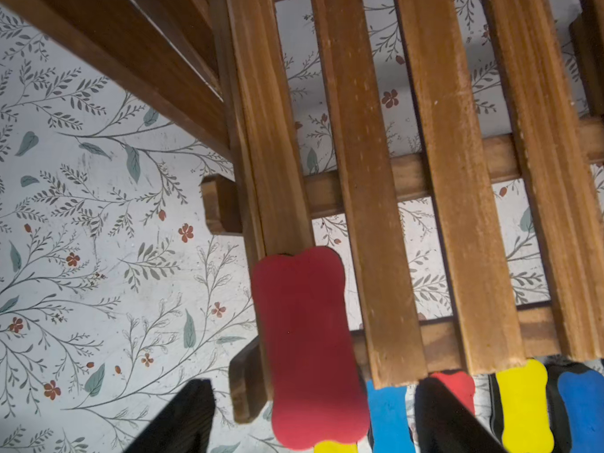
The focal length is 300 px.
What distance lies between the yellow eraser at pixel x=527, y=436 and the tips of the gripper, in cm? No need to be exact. 25
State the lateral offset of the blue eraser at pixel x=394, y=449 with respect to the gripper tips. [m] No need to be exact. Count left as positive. -0.07
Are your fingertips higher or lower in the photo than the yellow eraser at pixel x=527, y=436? higher
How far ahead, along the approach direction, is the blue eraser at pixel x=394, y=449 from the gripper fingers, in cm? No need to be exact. 8
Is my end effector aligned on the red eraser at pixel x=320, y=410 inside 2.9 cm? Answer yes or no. yes
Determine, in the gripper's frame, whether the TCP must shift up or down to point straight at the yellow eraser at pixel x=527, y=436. down
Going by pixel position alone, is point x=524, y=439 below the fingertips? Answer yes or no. yes
